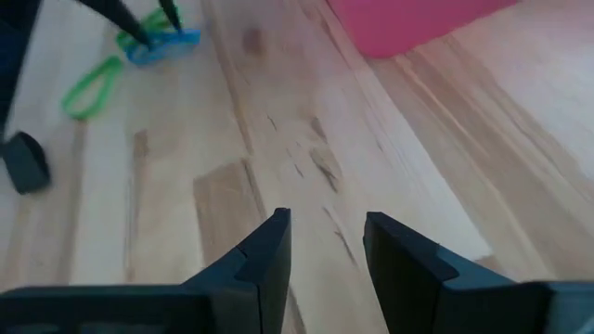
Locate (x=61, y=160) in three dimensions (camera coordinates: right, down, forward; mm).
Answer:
(-191, -6, 237)

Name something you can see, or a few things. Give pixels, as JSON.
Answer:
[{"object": "loose bands", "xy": [112, 67]}]

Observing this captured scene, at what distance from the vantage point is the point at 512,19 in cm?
17.9

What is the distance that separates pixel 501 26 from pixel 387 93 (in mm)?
79

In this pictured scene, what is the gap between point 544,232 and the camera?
0.409ft

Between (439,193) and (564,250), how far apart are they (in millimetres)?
51

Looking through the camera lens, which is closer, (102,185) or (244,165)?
(244,165)

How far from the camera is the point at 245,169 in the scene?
0.184 meters

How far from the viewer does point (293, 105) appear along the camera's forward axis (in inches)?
7.72

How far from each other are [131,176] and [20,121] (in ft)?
0.566

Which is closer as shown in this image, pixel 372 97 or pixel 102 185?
pixel 372 97

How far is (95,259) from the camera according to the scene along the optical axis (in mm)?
184

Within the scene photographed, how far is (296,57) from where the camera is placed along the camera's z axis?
0.708 ft

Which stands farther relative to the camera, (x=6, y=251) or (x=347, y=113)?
(x=6, y=251)

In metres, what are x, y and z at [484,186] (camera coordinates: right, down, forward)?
(0.085, 0.009, 0.140)

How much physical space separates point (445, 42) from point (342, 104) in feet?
0.245

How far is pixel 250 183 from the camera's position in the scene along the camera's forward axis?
7.01 inches

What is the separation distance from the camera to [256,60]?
22.7 centimetres
